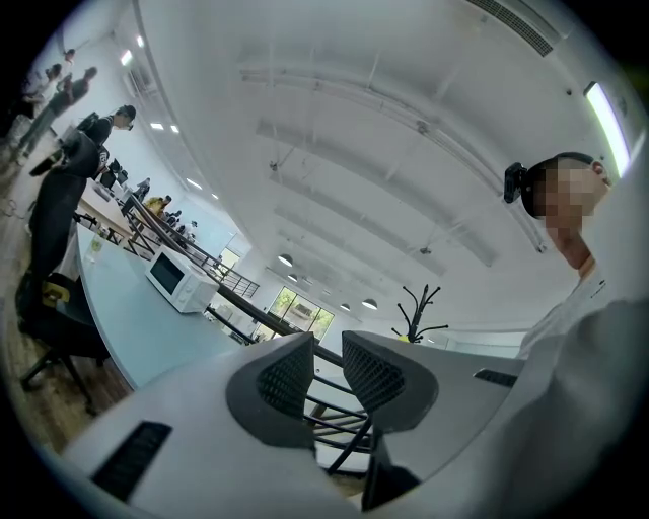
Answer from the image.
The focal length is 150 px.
**Question:** Quick check: how far is pixel x=322, y=132 from pixel x=443, y=267? In feet, please. A rough figure will do. Number only.
**Answer:** 13

**Question:** what depth is pixel x=443, y=267 at
In feet, please. A rough figure will do. Number only.
**Answer:** 11

**Question:** Note to self: check how much farther pixel x=391, y=284 is from the camera than pixel x=448, y=290. In feet, please. A rough figure will do. Number only.
**Answer:** 5

**Question:** What is the depth value of pixel x=440, y=171? In feet, please. A rough figure will do. Number only.
**Answer:** 6

**Question:** Depth to pixel x=298, y=298, please. In feet, please. A rough figure will do. Number only.
**Answer:** 27

**Question:** What's the distance from my viewpoint to pixel x=322, y=132? In feet, please. A rough figure will do. Number only.
**Answer:** 7

**Question:** what is distance of pixel x=353, y=125 to the camera
In feet, please. A rough figure will do. Number only.
**Answer:** 6

